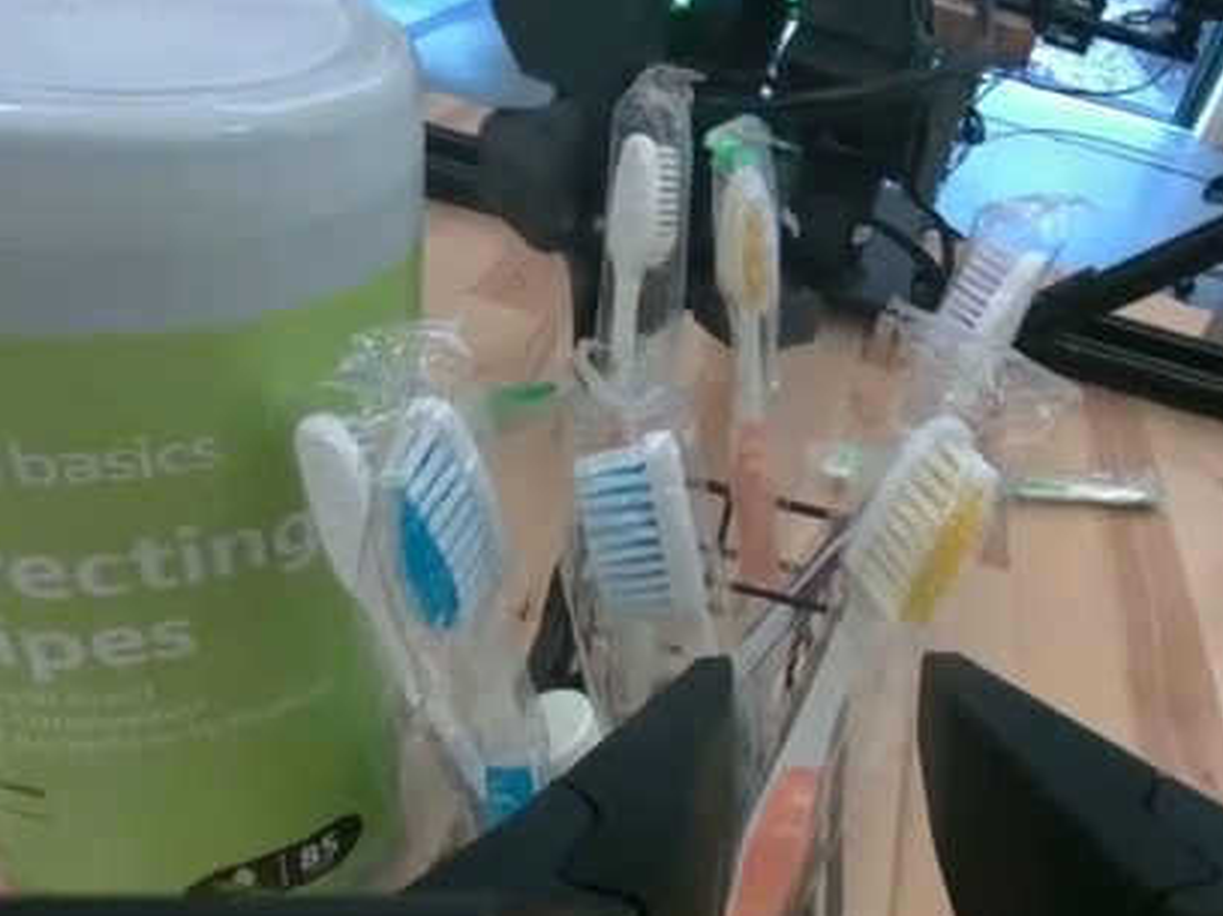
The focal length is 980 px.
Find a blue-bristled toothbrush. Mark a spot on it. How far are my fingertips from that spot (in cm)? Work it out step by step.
Where the fingertips would meet: pixel (838, 693), depth: about 11.0 cm
Blue-bristled toothbrush: pixel (632, 485), depth: about 13.7 cm
Forward = object depth - fingertip depth = 13.7 - 11.0 = 2.7 cm
Right of the fingertips: about -2.6 cm
Down from the fingertips: about -2.4 cm
Straight-line distance = sqrt(forward^2 + right^2 + down^2) = sqrt(2.7^2 + (-2.6)^2 + (-2.4)^2) = 4.5 cm
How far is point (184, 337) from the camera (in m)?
0.140
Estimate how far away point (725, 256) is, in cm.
22.2
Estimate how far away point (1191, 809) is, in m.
0.069
